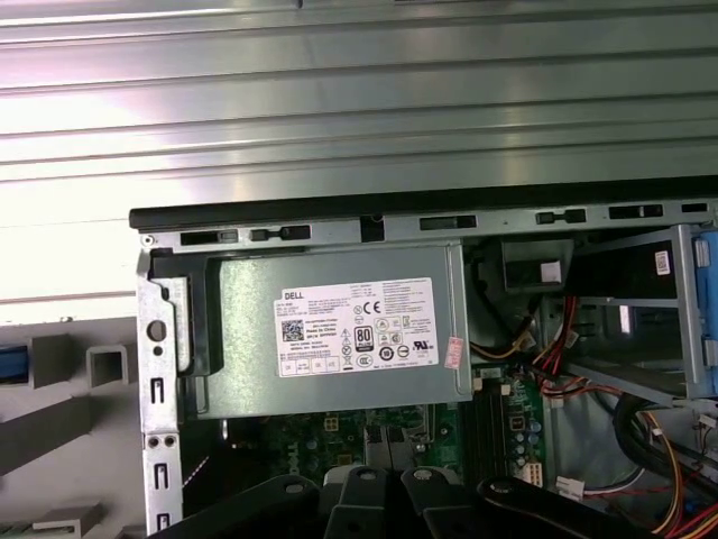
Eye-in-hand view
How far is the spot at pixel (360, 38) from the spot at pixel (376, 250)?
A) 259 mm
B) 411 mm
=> A) 259 mm
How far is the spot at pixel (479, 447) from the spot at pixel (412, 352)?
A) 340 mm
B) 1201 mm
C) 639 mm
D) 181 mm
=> D) 181 mm
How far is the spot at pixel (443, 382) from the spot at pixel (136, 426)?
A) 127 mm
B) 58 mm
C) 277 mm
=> C) 277 mm
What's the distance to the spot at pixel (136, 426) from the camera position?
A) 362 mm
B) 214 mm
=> A) 362 mm
